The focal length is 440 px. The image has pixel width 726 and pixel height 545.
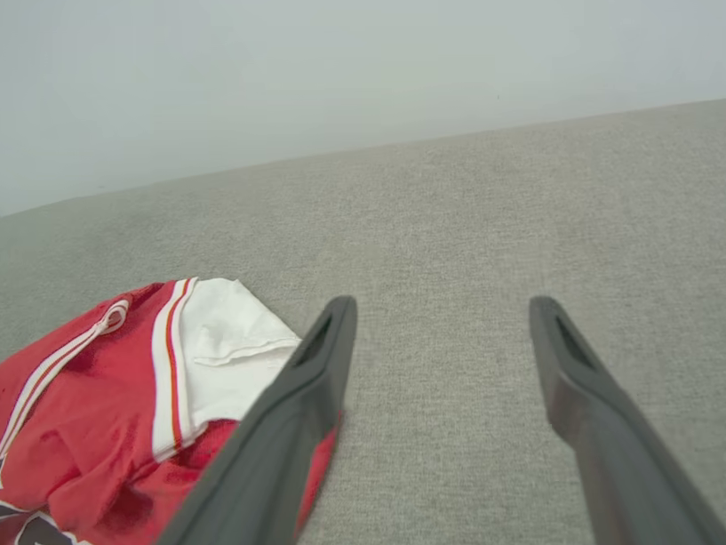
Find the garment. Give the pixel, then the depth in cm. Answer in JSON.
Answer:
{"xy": [73, 431], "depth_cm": 22.5}

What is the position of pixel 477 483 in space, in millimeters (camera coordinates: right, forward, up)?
(53, 193, -98)

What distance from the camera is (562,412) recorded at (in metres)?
0.080

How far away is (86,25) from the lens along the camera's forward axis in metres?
0.623

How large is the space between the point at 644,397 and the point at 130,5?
2.321 ft

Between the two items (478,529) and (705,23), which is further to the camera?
(705,23)

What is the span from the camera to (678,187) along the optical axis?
0.282 metres

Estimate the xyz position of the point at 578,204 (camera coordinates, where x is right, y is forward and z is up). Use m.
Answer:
(0.156, 0.296, 0.050)

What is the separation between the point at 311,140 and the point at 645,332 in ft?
1.818

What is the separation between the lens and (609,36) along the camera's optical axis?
0.485 metres

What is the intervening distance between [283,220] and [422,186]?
0.124m

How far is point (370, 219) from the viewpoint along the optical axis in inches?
14.08

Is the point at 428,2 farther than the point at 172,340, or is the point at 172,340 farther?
the point at 428,2

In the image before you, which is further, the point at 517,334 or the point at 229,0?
the point at 229,0

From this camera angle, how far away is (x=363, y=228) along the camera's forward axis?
1.151 feet

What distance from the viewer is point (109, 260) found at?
1.422ft

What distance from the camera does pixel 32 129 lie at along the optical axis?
2.498 feet

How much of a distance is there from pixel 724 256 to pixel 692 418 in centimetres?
11.5
